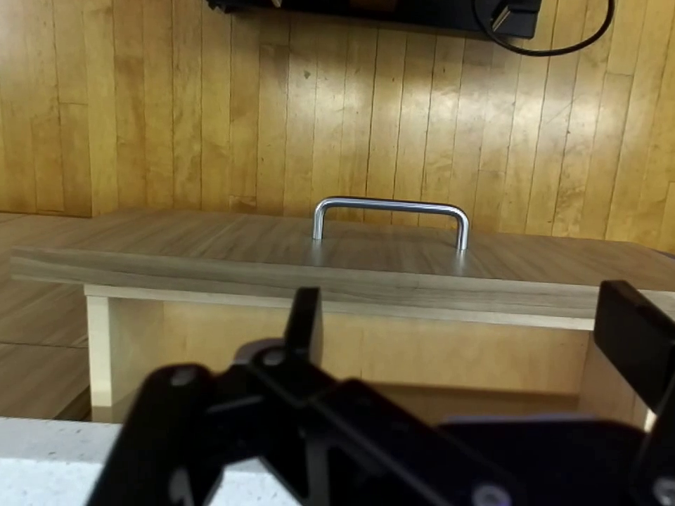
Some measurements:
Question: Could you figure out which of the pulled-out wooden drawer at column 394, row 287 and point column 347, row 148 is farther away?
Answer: point column 347, row 148

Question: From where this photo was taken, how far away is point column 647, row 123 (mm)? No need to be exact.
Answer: 993 millimetres

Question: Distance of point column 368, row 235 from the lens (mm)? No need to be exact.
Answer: 391 millimetres

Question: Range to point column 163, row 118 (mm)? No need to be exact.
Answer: 1031 millimetres

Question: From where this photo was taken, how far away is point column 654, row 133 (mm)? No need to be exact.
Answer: 998 millimetres

